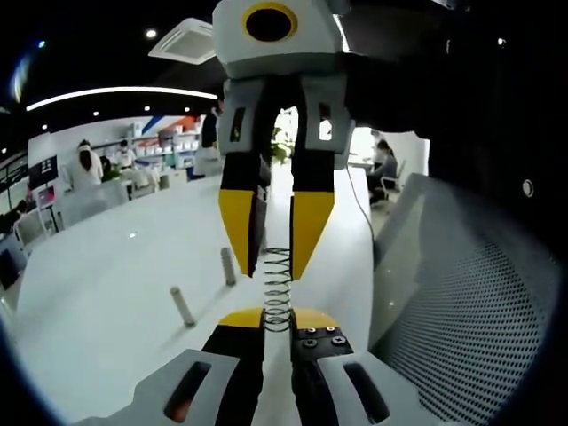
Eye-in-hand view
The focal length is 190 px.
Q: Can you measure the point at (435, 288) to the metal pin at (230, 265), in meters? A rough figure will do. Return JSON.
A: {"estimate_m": 0.25}
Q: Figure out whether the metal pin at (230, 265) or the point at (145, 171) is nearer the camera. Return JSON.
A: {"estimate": "metal pin at (230, 265)"}
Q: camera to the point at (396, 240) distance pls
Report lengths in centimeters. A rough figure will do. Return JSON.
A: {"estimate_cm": 28}
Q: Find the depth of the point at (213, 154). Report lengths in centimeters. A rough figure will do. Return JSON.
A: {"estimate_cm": 143}
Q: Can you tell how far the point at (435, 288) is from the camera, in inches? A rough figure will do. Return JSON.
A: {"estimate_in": 5}
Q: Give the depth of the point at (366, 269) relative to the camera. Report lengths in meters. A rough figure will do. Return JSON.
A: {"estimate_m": 0.28}
